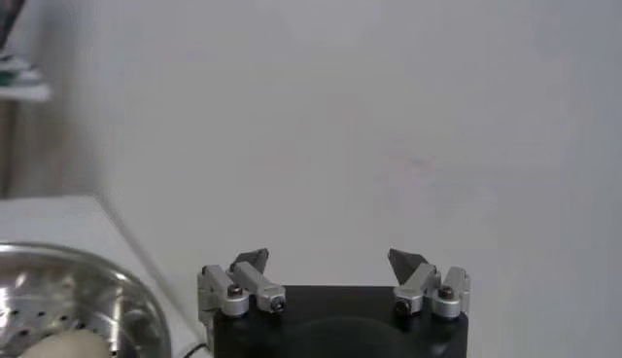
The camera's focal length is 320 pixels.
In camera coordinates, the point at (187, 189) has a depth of five hundred ninety-three millimetres.
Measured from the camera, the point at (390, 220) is three hundred sixty-one millimetres away.
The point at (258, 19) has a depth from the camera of four hundred seventy-five millimetres.
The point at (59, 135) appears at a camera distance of nine hundred thirty-six millimetres.
